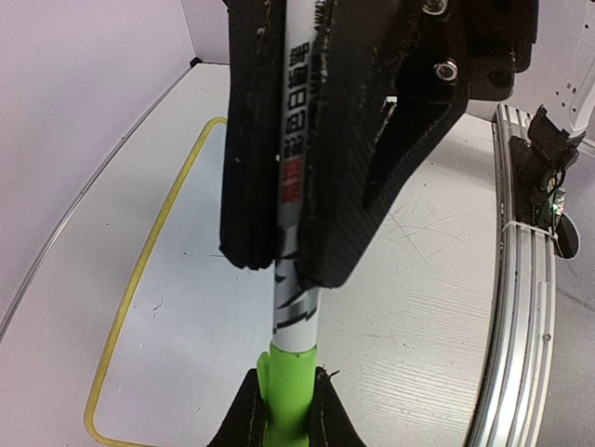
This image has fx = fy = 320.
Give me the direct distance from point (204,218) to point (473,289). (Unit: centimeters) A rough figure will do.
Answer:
approximately 36 cm
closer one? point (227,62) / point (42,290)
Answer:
point (42,290)
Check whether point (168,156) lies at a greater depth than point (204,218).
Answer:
yep
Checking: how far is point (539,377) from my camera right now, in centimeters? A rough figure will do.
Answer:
approximately 29 cm
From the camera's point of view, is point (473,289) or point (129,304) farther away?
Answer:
point (473,289)
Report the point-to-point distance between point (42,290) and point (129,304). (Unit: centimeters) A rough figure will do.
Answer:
approximately 38 cm
